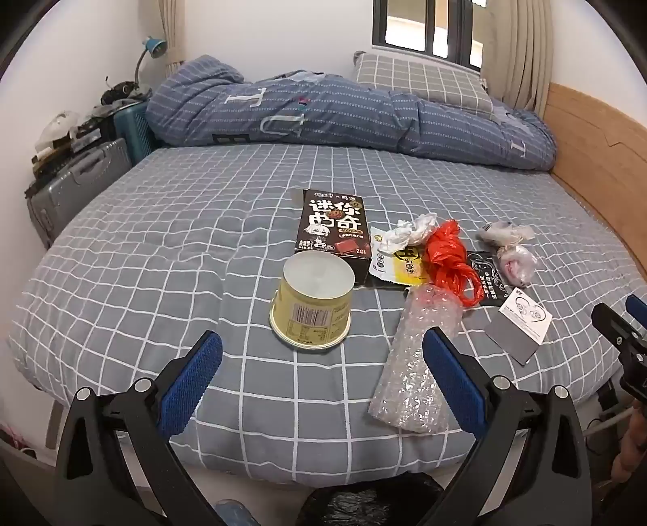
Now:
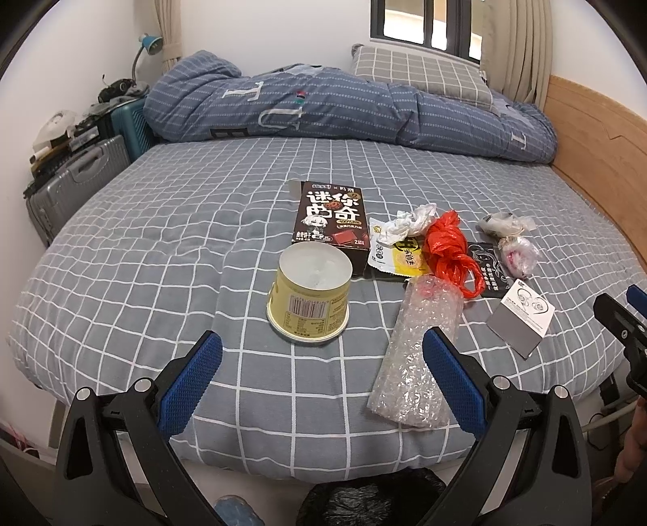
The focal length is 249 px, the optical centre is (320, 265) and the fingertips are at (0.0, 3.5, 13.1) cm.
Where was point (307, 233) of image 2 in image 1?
[309, 242]
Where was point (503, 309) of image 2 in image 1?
[501, 317]
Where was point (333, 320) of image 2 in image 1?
[335, 328]
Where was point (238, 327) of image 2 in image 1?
[241, 333]
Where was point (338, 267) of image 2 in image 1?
[340, 276]
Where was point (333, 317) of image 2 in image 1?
[335, 324]
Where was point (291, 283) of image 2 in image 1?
[295, 292]
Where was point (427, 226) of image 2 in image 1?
[427, 235]
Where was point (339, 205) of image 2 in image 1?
[341, 214]
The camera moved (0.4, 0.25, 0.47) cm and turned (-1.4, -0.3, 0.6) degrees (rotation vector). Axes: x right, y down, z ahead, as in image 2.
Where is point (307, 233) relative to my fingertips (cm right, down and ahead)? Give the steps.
In image 1: (309, 242)
Lens distortion: small
Without the rotation = (309, 242) rotated by (1.4, 0.3, -0.6) degrees = (310, 236)
Shift in x = 310 - 307 = 3 px, too small to triangulate
Estimated depth ≈ 28.5 cm
Right of the camera = (x - centre x) × depth / focal length = (307 - 320) × 28.5 / 249 = -1.5 cm
Down from the camera = (y - centre y) × depth / focal length = (233 - 265) × 28.5 / 249 = -3.7 cm
From the fingertips = (right, down, depth) - fingertips = (-1.5, -3.7, 28.5) - (0.0, 3.5, 13.1) = (-1.5, -7.2, 15.4) cm
Would the fingertips close on that exact spot? no
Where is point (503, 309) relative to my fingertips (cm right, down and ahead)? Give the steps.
In image 1: (501, 317)
Lens distortion: too large to triangulate
Estimated depth ≈ 21.6 cm
Right of the camera ≈ 19.9 cm
Down from the camera ≈ 4.8 cm
From the fingertips = (right, down, depth) - fingertips = (19.9, 4.8, 21.6) - (0.0, 3.5, 13.1) = (19.9, 1.3, 8.5) cm
Would the fingertips close on that exact spot? no
